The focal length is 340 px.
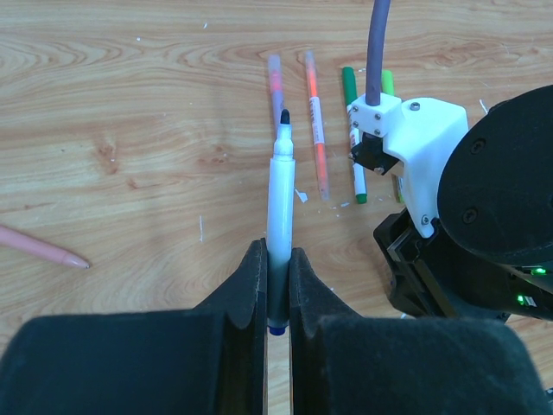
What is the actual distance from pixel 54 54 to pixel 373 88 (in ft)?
0.912

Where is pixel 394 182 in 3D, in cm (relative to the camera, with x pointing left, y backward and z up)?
(-11.2, -33.5, 2.8)

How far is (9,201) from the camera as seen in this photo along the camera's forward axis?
0.251 meters

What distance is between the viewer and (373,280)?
1.001 ft

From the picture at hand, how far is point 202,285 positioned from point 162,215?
66 mm

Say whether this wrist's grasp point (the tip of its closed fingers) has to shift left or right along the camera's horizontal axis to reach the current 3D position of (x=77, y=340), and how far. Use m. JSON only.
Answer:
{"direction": "left", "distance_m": 0.019}

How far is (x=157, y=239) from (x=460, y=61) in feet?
1.280

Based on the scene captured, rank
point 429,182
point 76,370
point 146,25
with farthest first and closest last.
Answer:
point 146,25 > point 429,182 > point 76,370

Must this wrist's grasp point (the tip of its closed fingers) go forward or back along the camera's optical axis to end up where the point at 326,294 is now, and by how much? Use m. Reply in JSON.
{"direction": "back", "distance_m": 0.059}

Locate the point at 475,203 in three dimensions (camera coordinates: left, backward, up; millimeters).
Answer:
(-66, -114, 2)

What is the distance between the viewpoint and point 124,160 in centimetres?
27.8

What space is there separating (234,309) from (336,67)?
12.95 inches

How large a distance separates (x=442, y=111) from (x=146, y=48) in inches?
10.34

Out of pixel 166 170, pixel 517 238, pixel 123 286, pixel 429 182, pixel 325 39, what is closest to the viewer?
pixel 517 238

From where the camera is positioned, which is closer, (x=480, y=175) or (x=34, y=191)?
(x=480, y=175)

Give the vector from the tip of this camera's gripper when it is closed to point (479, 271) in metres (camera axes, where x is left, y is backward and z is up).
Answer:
(-0.107, -0.030, -0.014)

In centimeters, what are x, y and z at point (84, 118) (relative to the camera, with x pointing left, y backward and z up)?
(16.5, -27.8, 7.6)

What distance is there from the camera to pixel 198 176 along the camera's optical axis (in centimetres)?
29.0

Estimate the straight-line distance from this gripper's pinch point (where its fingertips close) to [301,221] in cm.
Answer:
15.4

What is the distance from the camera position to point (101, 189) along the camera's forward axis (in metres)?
0.269

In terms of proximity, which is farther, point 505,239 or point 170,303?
point 170,303

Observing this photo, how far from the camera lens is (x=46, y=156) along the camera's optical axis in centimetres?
26.5

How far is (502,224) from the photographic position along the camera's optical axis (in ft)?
0.340

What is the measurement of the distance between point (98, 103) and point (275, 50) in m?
0.173

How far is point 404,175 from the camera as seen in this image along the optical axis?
0.179 metres

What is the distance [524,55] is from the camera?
1.392 ft

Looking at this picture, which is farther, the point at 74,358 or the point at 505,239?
the point at 505,239
